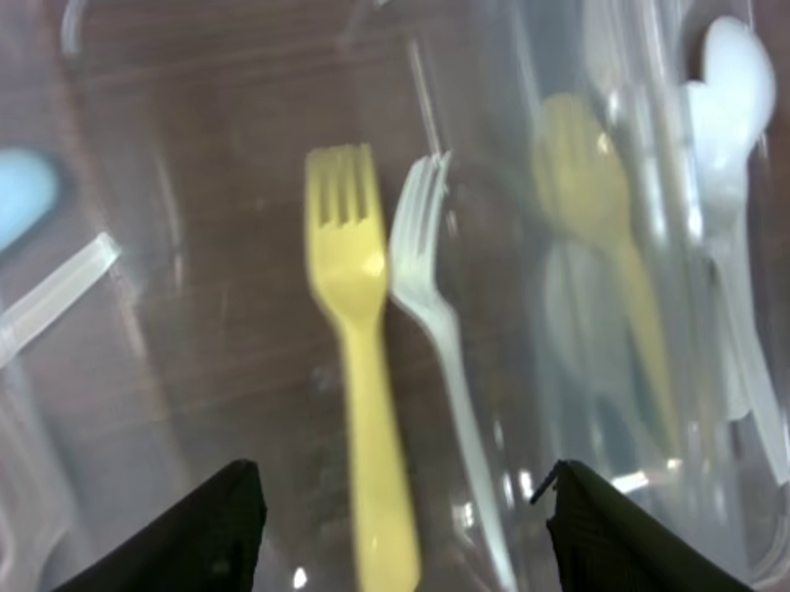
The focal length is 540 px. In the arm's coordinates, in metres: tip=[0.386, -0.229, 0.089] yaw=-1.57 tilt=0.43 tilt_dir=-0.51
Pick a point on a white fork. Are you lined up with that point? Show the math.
White fork: pixel (417, 222)
Spot straight below the gripper: (346, 369)
Offset right in the image ≈ 0.026 m
Offset up in the image ≈ 0.052 m
Image right, in the arm's axes = (cos(yaw), sin(yaw)) = (cos(-1.57), sin(-1.57)) = (0.001, -1.000)
Image up, in the arm's axes = (-sin(yaw), cos(yaw)) = (1.000, 0.001)
Move = offset right × image right + offset up × image up = 0.026 × (0.001, -1.000) + 0.052 × (1.000, 0.001) = (0.052, -0.026) m
New position = tip + move = (0.386, -0.229) + (0.052, -0.026) = (0.438, -0.255) m
Length of the move = √(0.052² + (-0.026)²) = 0.058 m
Lined up (within 0.02 m)? 0.058 ≥ 0.02, so no
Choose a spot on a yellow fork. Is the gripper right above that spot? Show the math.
Yellow fork: pixel (343, 211)
Spot straight below the gripper: (346, 369)
Offset right in the image ≈ -0.001 m
Offset up in the image ≈ 0.055 m
Image right, in the arm's axes = (cos(yaw), sin(yaw)) = (cos(-1.57), sin(-1.57)) = (0.001, -1.000)
Image up, in the arm's axes = (-sin(yaw), cos(yaw)) = (1.000, 0.001)
Move = offset right × image right + offset up × image up = -0.001 × (0.001, -1.000) + 0.055 × (1.000, 0.001) = (0.055, 0.001) m
New position = tip + move = (0.386, -0.229) + (0.055, 0.001) = (0.441, -0.228) m
Length of the move = √(0.055² + 0.001²) = 0.055 m
Lined up (within 0.02 m)? 0.055 ≥ 0.02, so no
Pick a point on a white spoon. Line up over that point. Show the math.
White spoon: pixel (734, 96)
Spot straight below the gripper: (346, 369)
Offset right in the image ≈ 0.156 m
Offset up in the image ≈ 0.106 m
Image right, in the arm's axes = (cos(yaw), sin(yaw)) = (cos(-1.57), sin(-1.57)) = (0.001, -1.000)
Image up, in the arm's axes = (-sin(yaw), cos(yaw)) = (1.000, 0.001)
Move = offset right × image right + offset up × image up = 0.156 × (0.001, -1.000) + 0.106 × (1.000, 0.001) = (0.106, -0.156) m
New position = tip + move = (0.386, -0.229) + (0.106, -0.156) = (0.492, -0.385) m
Length of the move = √(0.106² + (-0.156)²) = 0.189 m
Lined up before the move (within 0.02 m)? 0.189 ≥ 0.02, so no
